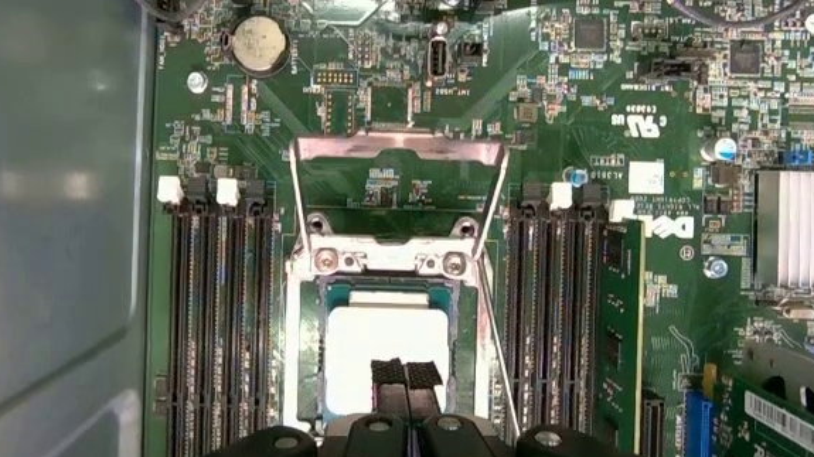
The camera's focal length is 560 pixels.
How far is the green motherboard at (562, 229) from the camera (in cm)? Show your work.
Actual span ≈ 23.1 cm
Endpoints: (152, 222), (789, 233)
Span in pixels = √((789 − 152)² + (233 − 222)²) = 637 px
Distance = focal length × actual span ÷ span in pixels = 560 × 23.1 ÷ 637 = 20.3 cm
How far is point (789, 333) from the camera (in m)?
0.205
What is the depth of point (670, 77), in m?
0.200
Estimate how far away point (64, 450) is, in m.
0.162
